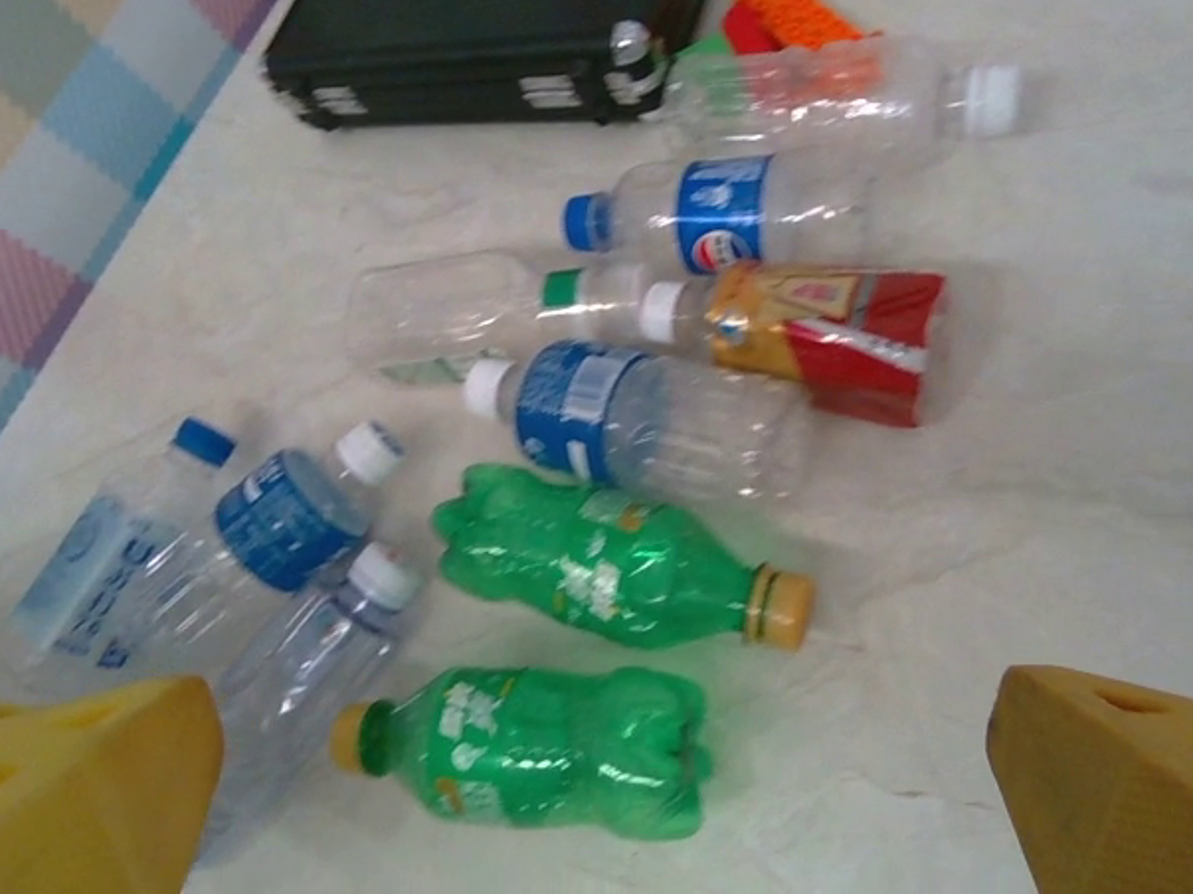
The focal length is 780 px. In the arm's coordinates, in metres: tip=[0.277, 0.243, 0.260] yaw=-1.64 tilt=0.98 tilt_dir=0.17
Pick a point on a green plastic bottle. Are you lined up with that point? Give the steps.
Green plastic bottle: at (632, 572)
Where the gripper would land, going straight down: (817, 789)
Error right in the picture ≈ -0.053 m
Error up in the picture ≈ 0.075 m
Picture right, in the arm's axes = (cos(yaw), sin(yaw)) = (cos(-1.64), sin(-1.64)) = (-0.069, -0.998)
Picture up, in the arm's axes = (-sin(yaw), cos(yaw)) = (0.998, -0.069)
Move = error right × picture right + error up × picture up = -0.053 × (-0.069, -0.998) + 0.075 × (0.998, -0.069) = (0.079, 0.048) m
New position = tip + move = (0.277, 0.243) + (0.079, 0.048) = (0.356, 0.291) m
Distance to move = √(0.079² + 0.048²) = 0.092 m
Lined up (within 0.02 m)? 0.092 ≥ 0.02, so no
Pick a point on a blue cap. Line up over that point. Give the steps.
Blue cap: at (588, 212)
Where the gripper would land, going straight down: (817, 789)
Error right in the picture ≈ -0.073 m
Error up in the picture ≈ 0.272 m
Picture right, in the arm's axes = (cos(yaw), sin(yaw)) = (cos(-1.64), sin(-1.64)) = (-0.069, -0.998)
Picture up, in the arm's axes = (-sin(yaw), cos(yaw)) = (0.998, -0.069)
Move = error right × picture right + error up × picture up = -0.073 × (-0.069, -0.998) + 0.272 × (0.998, -0.069) = (0.276, 0.054) m
New position = tip + move = (0.277, 0.243) + (0.276, 0.054) = (0.553, 0.297) m
Distance to move = √(0.276² + 0.054²) = 0.281 m
Lined up before the move (within 0.02 m)? 0.281 ≥ 0.02, so no
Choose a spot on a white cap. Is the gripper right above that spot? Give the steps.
White cap: at (992, 91)
Where the gripper would land, going straight down: (817, 789)
Error right in the picture ≈ 0.118 m
Error up in the picture ≈ 0.273 m
Picture right, in the arm's axes = (cos(yaw), sin(yaw)) = (cos(-1.64), sin(-1.64)) = (-0.069, -0.998)
Picture up, in the arm's axes = (-sin(yaw), cos(yaw)) = (0.998, -0.069)
Move = error right × picture right + error up × picture up = 0.118 × (-0.069, -0.998) + 0.273 × (0.998, -0.069) = (0.264, -0.137) m
New position = tip + move = (0.277, 0.243) + (0.264, -0.137) = (0.541, 0.106) m
Distance to move = √(0.264² + (-0.137)²) = 0.297 m
Lined up (within 0.02 m)? 0.297 ≥ 0.02, so no
